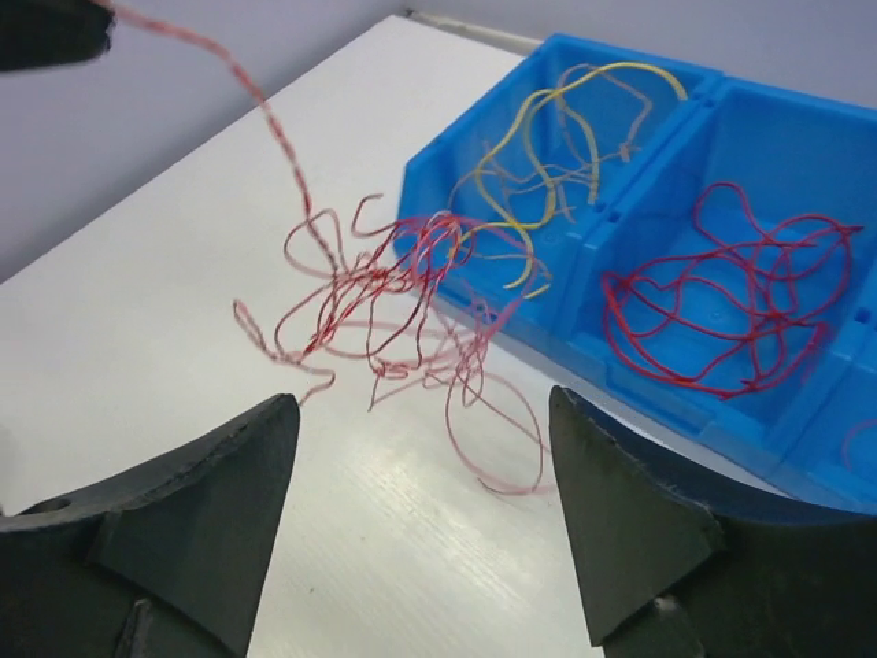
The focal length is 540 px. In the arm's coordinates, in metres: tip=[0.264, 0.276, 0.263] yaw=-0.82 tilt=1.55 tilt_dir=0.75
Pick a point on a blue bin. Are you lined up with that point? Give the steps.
Blue bin: pixel (799, 151)
Spot straight below the gripper: (496, 599)
Gap right in the image: about 0.252 m
Gap up in the image: about 0.271 m
Image right, in the arm's axes = (cos(yaw), sin(yaw)) = (cos(-0.82), sin(-0.82)) = (0.682, -0.731)
Image up, in the arm's axes = (-sin(yaw), cos(yaw)) = (0.731, 0.682)
Move = gap right * image right + gap up * image up = 0.252 * (0.682, -0.731) + 0.271 * (0.731, 0.682) = (0.370, 0.001) m
Goal = tip + move = (0.264, 0.276) + (0.370, 0.001) = (0.634, 0.277) m
Distance to move = sqrt(0.370^2 + 0.001^2) = 0.370 m
Lined up (within 0.02 m)? 0.370 >= 0.02, so no
